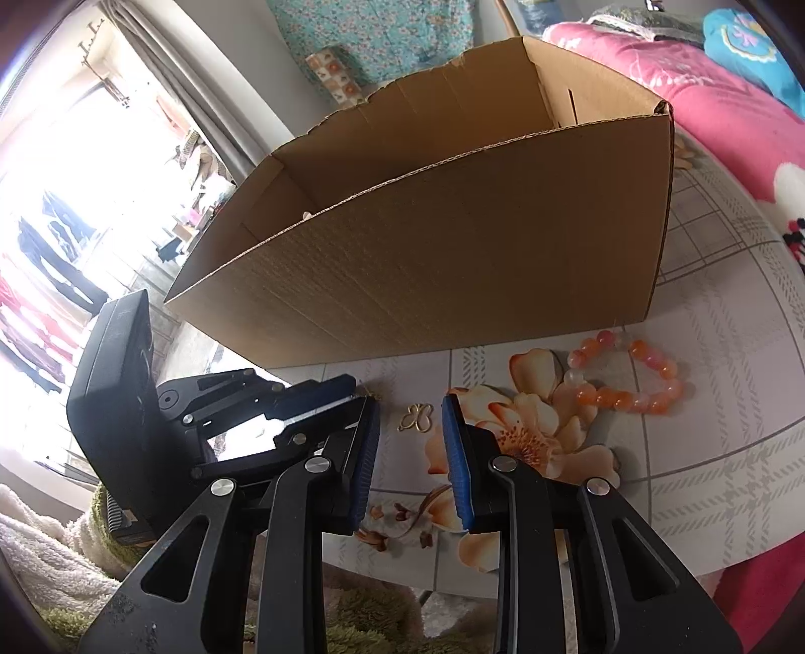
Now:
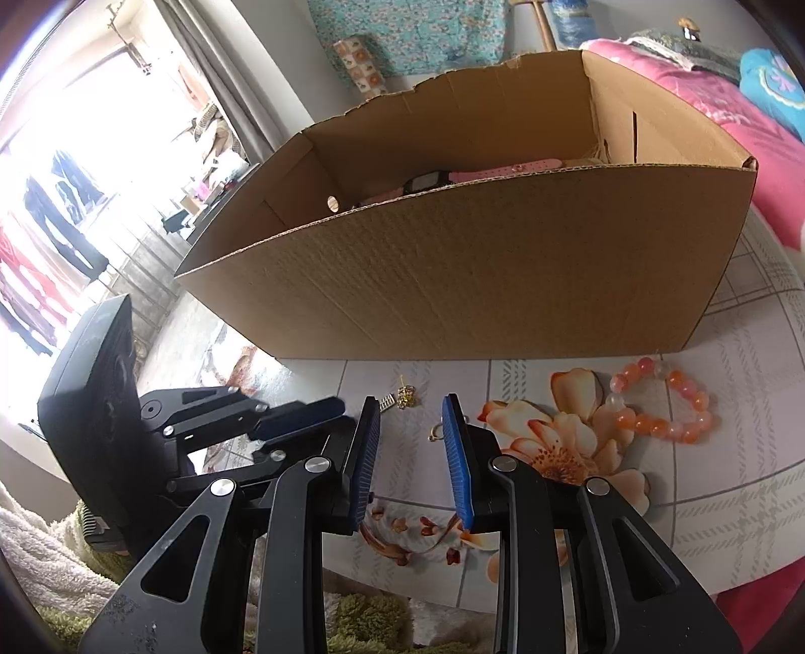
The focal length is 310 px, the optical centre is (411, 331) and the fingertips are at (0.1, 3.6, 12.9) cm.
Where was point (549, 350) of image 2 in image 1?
[506, 334]
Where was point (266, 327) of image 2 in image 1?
[251, 340]
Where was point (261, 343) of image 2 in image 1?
[250, 356]
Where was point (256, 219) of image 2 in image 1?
[236, 242]
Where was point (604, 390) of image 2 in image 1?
[562, 368]
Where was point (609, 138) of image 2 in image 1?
[560, 119]
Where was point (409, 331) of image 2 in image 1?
[368, 330]
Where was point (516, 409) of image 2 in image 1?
[477, 394]
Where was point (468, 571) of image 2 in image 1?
[441, 553]
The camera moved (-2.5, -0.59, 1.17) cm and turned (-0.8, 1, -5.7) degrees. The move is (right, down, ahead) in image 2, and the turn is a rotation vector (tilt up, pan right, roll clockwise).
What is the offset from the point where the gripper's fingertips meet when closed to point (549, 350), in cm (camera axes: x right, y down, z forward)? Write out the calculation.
In image 1: (506, 334)
Lens distortion: too large to triangulate
Estimated depth ≈ 14.7 cm
Right of the camera ≈ 7.1 cm
Down from the camera ≈ 1.0 cm
From the fingertips = (right, down, depth) − fingertips = (7.1, 1.0, 14.7) − (0.1, 3.6, 12.9) = (7.0, -2.6, 1.8) cm
Would the fingertips close on that exact spot? no
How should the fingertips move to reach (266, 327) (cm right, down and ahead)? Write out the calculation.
In image 1: (251, 340)
Lens distortion: too large to triangulate
Estimated depth ≈ 19.2 cm
Right of the camera ≈ -9.7 cm
Down from the camera ≈ -0.2 cm
From the fingertips = (right, down, depth) − fingertips = (-9.7, -0.2, 19.2) − (0.1, 3.6, 12.9) = (-9.8, -3.8, 6.3) cm
Would the fingertips close on that exact spot? no
